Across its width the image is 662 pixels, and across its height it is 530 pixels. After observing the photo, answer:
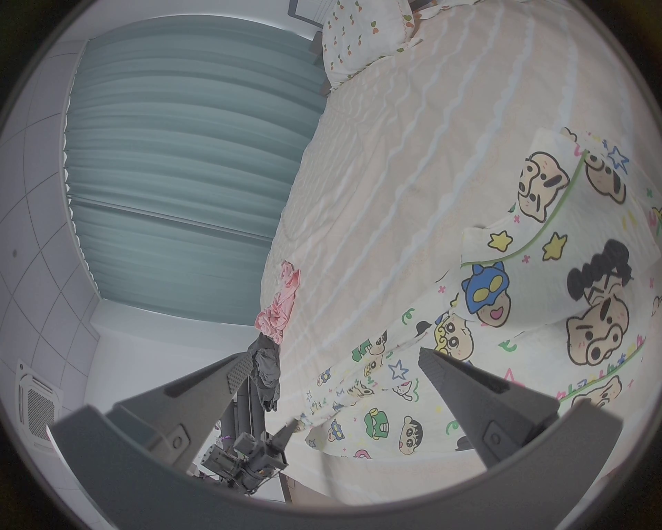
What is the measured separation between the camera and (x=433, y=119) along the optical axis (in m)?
0.20

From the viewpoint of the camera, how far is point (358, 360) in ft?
0.84

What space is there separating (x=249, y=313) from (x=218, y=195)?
1663 mm

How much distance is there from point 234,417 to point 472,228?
2.71 metres

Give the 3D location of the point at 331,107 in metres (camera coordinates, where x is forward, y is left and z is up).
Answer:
(0.707, -0.005, 0.783)

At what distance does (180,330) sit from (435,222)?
3.00 m

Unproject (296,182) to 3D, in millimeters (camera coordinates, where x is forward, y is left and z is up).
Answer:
(1057, 219, 524)

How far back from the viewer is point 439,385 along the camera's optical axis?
6.8 centimetres

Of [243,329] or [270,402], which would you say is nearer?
[270,402]

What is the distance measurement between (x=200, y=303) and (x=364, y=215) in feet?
8.16

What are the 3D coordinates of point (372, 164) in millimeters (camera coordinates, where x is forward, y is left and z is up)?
(327, -86, 203)

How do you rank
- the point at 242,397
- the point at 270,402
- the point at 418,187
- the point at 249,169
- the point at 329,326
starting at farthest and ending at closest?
the point at 242,397 → the point at 249,169 → the point at 270,402 → the point at 329,326 → the point at 418,187

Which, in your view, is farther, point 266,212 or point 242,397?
point 242,397

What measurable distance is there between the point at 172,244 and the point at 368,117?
77.22 inches

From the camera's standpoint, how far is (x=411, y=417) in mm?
155

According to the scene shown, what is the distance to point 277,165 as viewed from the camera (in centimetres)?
125.7

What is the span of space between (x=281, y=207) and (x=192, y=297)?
1.65 m

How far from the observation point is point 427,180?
210 mm

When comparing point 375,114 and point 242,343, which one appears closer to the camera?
point 375,114

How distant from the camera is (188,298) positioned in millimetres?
1881

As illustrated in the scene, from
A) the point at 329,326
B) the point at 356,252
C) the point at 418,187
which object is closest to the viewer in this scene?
the point at 418,187

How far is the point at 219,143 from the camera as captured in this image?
1.02 m

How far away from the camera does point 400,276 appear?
234mm
